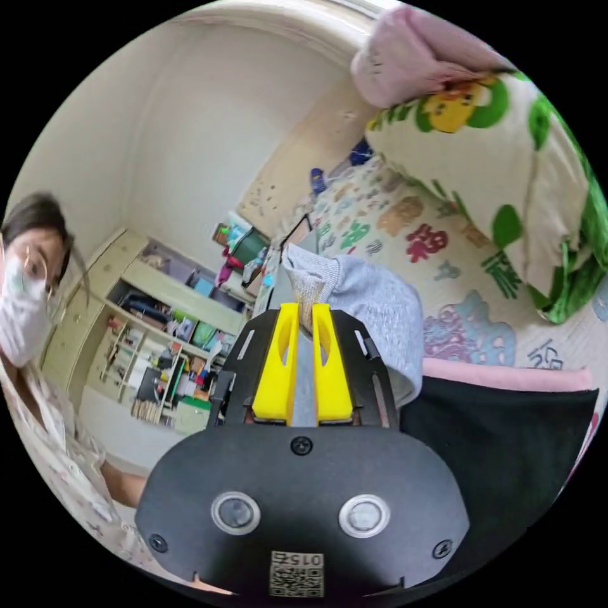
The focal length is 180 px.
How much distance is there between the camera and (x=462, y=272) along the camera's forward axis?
1.025 feet

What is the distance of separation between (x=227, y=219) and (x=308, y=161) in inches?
48.81

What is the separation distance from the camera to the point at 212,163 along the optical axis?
143.0 centimetres

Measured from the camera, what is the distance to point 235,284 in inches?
95.24

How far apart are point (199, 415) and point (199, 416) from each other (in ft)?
0.062

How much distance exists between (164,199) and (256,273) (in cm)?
173.1

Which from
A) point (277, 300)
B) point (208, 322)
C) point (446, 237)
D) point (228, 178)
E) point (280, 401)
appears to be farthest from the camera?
point (208, 322)

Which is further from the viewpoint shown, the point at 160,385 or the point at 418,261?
the point at 160,385

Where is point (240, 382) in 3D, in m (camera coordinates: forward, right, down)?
(0.069, -0.027, 0.031)

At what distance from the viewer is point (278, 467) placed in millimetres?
39

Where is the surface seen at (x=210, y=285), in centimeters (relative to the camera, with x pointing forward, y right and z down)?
(293.6, -169.3, -42.3)

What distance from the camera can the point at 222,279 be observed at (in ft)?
7.863

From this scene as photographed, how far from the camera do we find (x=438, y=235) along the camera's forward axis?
1.303 feet

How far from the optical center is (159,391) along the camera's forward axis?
1850 mm

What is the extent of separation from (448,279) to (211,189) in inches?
95.21

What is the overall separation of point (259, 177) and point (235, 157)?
35.5 cm

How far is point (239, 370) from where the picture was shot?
0.074m

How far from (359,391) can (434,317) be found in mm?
376

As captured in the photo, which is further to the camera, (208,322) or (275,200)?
(208,322)

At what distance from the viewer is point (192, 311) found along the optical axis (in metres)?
2.530

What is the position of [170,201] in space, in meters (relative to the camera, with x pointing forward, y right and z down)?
(1.747, -1.815, -1.450)

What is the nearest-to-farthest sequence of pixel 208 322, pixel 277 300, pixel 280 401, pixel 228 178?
pixel 280 401, pixel 277 300, pixel 228 178, pixel 208 322

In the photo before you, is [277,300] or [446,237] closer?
[446,237]
